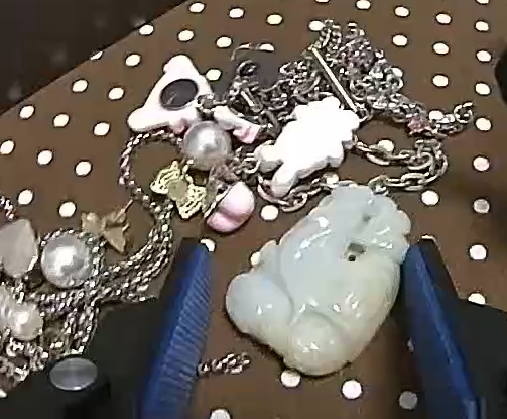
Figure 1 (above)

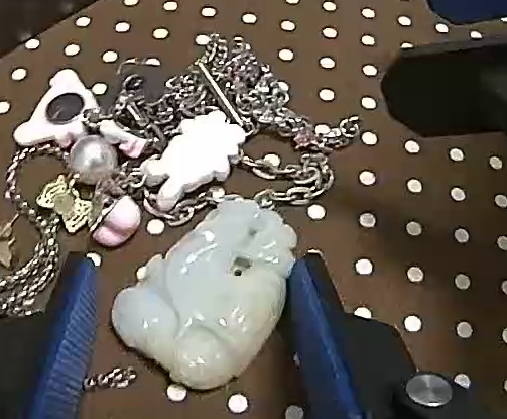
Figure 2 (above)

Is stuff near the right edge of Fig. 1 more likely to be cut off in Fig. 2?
no

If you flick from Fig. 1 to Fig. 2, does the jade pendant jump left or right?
left

